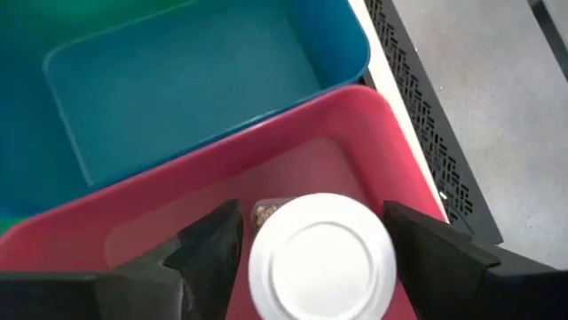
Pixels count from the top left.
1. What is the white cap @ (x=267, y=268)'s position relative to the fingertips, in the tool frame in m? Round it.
0.02m to the left, 0.00m down, 0.03m back
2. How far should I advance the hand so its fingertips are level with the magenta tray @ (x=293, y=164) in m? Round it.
0.08m
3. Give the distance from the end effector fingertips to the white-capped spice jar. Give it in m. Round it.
0.03m
